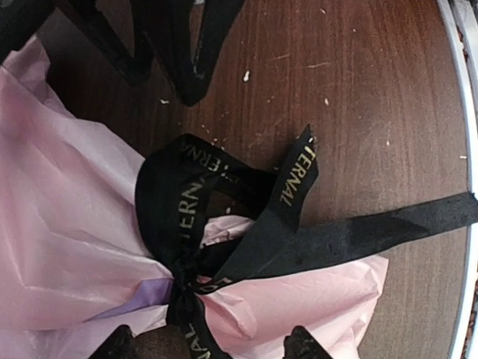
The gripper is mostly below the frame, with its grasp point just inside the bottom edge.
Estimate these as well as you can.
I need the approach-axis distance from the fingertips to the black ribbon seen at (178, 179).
8.3 centimeters
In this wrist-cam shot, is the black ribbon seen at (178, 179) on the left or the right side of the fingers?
left
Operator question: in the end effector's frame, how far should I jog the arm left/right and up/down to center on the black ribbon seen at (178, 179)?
left by 1.7 centimeters, up by 2.3 centimeters
